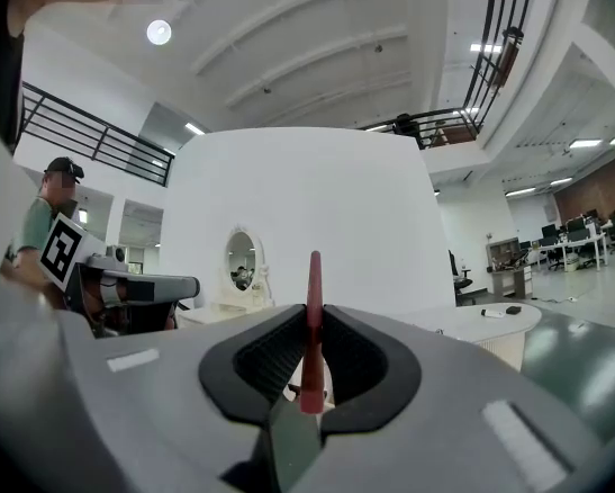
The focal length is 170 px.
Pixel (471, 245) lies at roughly 286 cm from the camera.
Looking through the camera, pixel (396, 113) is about 459 cm away.
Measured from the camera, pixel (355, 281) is 119 cm away.
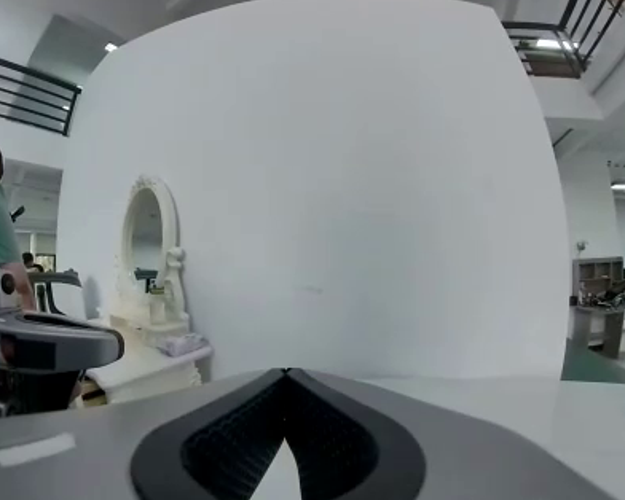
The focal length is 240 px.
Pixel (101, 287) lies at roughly 139 cm from the camera.
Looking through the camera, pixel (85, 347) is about 12 cm away.
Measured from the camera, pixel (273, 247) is 86 cm away.
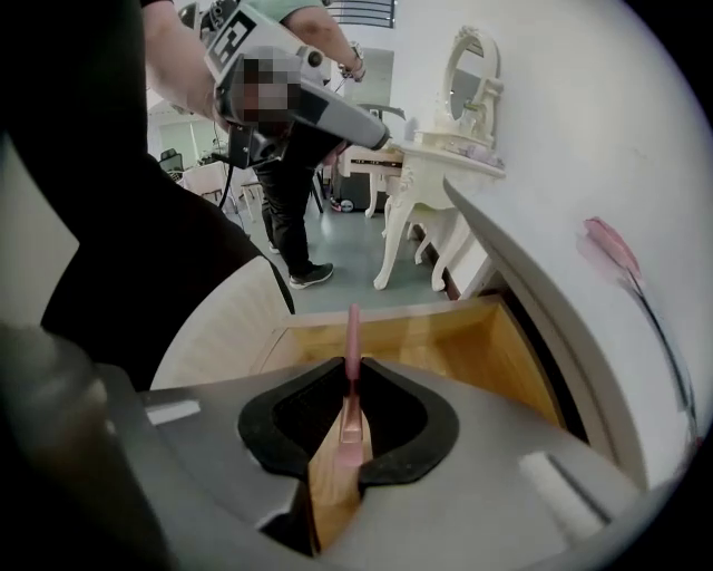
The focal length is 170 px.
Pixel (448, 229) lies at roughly 99 cm from the camera.
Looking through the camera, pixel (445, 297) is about 102 cm away.
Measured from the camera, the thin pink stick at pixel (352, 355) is 11 cm away.
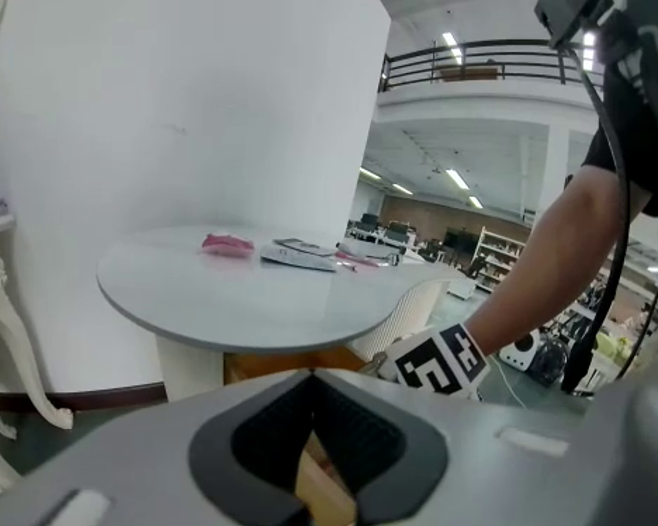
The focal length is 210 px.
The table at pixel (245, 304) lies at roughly 22 cm from the camera.
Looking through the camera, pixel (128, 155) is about 40 cm away.
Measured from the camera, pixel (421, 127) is 281 cm away.
